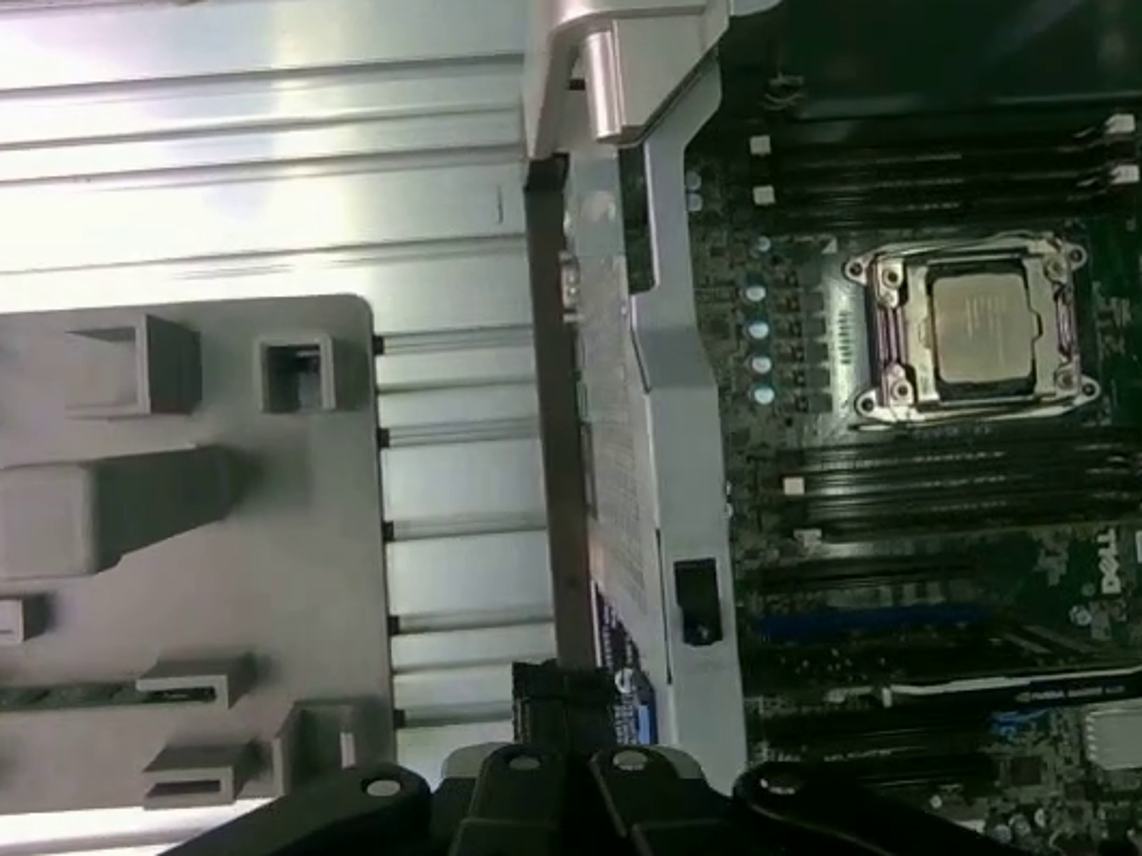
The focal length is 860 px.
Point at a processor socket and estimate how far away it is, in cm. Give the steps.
Position in the image: (973, 317)
Edges: (875, 337), (1074, 321)
Size in the image = sqrt((1074 - 875)^2 + (337 - 321)^2) = 200 px
Real size ≈ 8.4 cm
Distance from the camera = focal length * real size / size in the image = 860 * 8.4 / 200 = 36.1 cm
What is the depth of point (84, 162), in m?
0.36
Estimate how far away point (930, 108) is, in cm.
35.2
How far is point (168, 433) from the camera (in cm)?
35.4
